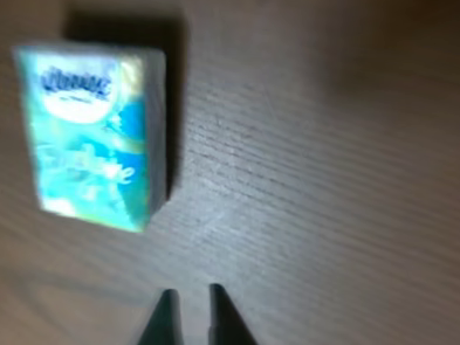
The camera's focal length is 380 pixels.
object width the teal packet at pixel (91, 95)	5.6 cm
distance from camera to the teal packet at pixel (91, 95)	13.8 cm
